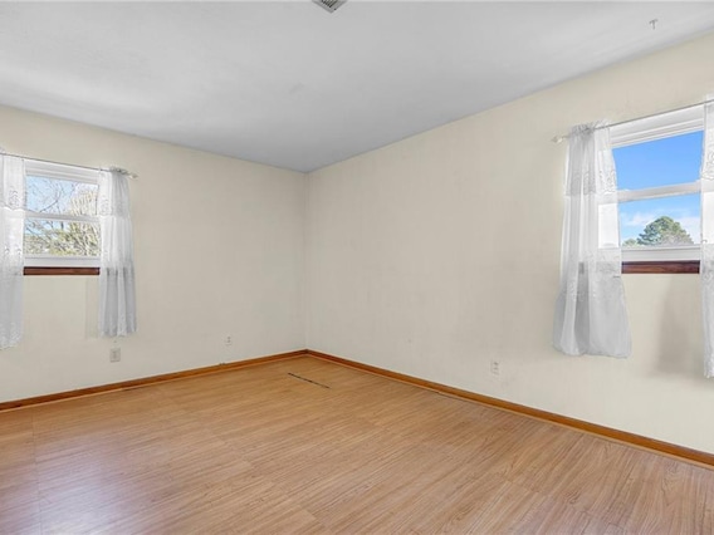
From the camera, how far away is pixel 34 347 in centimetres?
308

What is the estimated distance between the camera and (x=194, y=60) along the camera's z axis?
2366mm

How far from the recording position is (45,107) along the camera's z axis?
9.85 feet

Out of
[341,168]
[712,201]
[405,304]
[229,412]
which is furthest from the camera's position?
[341,168]

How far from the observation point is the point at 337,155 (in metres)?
4.37

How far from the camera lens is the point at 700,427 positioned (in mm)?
2182

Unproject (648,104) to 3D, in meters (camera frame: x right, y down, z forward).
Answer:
(1.89, -1.06, 2.38)

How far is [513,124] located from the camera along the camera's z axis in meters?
3.01

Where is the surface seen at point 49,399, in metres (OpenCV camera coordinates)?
(-2.70, 1.16, 3.13)

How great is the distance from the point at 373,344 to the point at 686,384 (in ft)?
8.73

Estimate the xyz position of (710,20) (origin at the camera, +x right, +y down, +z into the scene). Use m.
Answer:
(1.99, -1.39, 2.06)

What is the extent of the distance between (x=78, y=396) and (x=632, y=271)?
461 centimetres

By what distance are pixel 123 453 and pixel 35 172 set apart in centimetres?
261

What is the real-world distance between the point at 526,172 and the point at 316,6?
198 centimetres

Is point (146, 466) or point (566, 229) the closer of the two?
point (146, 466)

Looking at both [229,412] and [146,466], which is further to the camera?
[229,412]

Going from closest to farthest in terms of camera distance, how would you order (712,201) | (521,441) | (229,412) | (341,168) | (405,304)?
(712,201)
(521,441)
(229,412)
(405,304)
(341,168)

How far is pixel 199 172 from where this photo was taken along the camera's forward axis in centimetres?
413

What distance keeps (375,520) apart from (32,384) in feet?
10.5

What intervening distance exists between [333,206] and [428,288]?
71.0 inches

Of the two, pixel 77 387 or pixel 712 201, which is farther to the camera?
pixel 77 387

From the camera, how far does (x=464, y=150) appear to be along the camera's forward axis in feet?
11.0

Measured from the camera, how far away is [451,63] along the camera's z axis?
2443 millimetres
